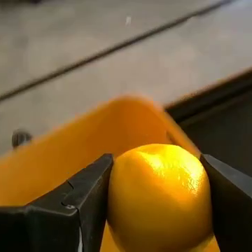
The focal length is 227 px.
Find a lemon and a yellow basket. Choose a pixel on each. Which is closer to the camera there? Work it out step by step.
Lemon: at (159, 192), depth: about 8.2 cm
Yellow basket: at (48, 154), depth: about 20.8 cm
Comparison: 8.2 < 20.8
Answer: lemon
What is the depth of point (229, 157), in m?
0.245
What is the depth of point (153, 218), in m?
0.079
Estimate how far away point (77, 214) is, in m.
0.064
